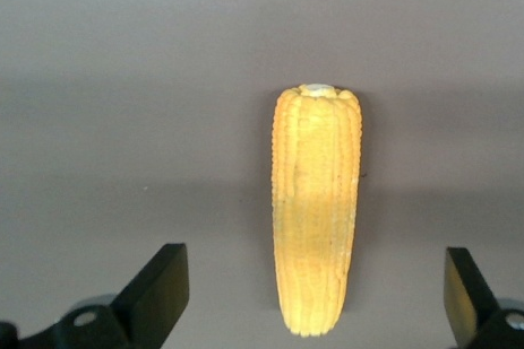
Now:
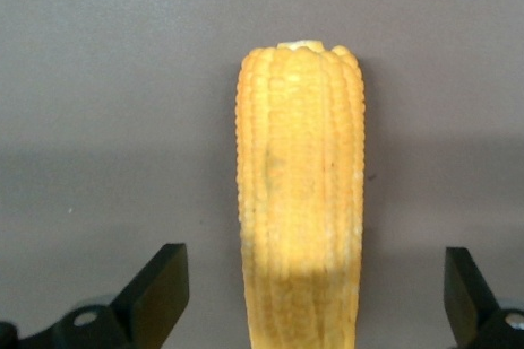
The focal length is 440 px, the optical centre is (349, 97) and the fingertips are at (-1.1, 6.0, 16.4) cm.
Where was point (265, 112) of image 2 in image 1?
[295, 140]
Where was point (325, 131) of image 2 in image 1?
[334, 155]
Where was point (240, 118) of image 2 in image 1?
[276, 140]
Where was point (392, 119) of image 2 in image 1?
[381, 135]
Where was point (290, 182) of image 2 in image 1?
[310, 187]
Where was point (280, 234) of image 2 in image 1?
[301, 219]
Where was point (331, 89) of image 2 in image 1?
[339, 127]
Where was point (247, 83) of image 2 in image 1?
[282, 118]
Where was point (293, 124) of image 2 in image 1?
[313, 150]
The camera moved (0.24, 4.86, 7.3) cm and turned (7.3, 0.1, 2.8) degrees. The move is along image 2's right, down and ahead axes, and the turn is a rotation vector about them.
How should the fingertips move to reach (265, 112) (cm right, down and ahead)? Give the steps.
In image 1: (295, 140)
Lens distortion: small
Corrected for the turn = (295, 140) rotated by (-7.3, -0.1, -2.8) degrees = (297, 200)
Parallax in y = 200 - 112 = 88 px
Pixels from centre = 200 - 97 = 103 px
Depth = (focal length · move down - pixels from centre · move ahead) / parallax = (440 · 4.86 - 103 · 7.3) / 88 = (2138.4 - 751.9) / 88 = 1386.5 / 88 = 15.8 cm
Right of the camera = (x - centre x) · depth / focal length = (265 - 349) · 15.8 / 440 = -3.0 cm
Down from the camera = (y - centre y) · depth / focal length = (112 - 97) · 15.8 / 440 = 0.5 cm
From the fingertips = (right, down, depth) - fingertips = (-3.0, 0.5, 15.8) - (-1.1, 6.0, 16.4) = (-1.9, -5.5, -0.6) cm
Would the fingertips close on that exact spot? no
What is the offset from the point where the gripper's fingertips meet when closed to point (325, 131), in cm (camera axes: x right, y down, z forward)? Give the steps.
In image 1: (334, 155)
Lens distortion: small
Corrected for the turn = (334, 155) rotated by (-7.3, -0.1, -2.8) degrees = (337, 214)
Parallax in y = 214 - 131 = 83 px
Pixels from centre = 214 - 97 = 117 px
Depth = (focal length · move down - pixels from centre · move ahead) / parallax = (440 · 4.86 - 117 · 7.3) / 83 = (2138.4 - 854.1) / 83 = 1284.3 / 83 = 15.5 cm
Right of the camera = (x - centre x) · depth / focal length = (325 - 349) · 15.5 / 440 = -0.8 cm
Down from the camera = (y - centre y) · depth / focal length = (131 - 97) · 15.5 / 440 = 1.2 cm
From the fingertips = (right, down, depth) - fingertips = (-0.8, 1.2, 15.5) - (-1.1, 6.0, 16.4) = (0.3, -4.8, -0.9) cm
Would the fingertips close on that exact spot? no
